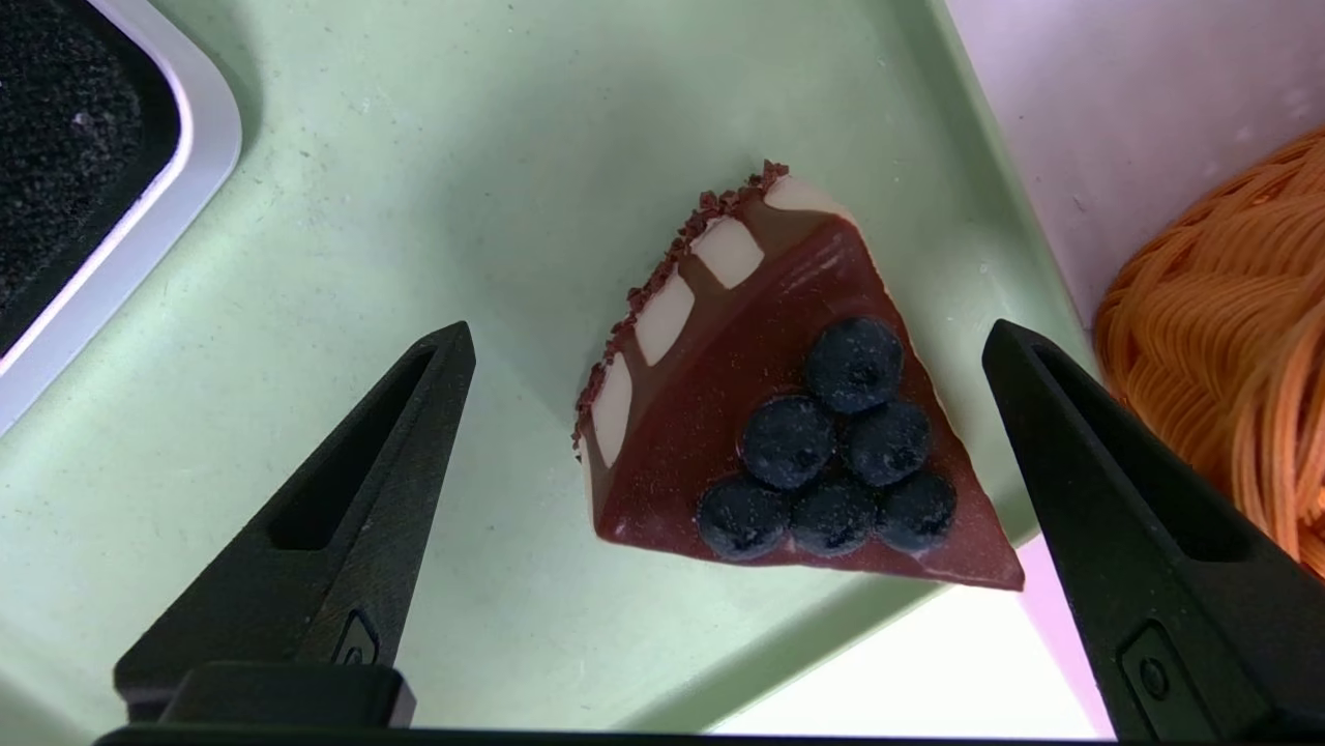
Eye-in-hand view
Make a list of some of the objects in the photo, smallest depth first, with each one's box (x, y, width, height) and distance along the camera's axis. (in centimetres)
1. chocolate cake slice: [575, 162, 449, 428], 11.0 cm
2. orange wicker basket: [1095, 128, 230, 448], 11.2 cm
3. white container: [0, 0, 241, 435], 11.3 cm
4. green tray: [0, 0, 1088, 733], 13.1 cm

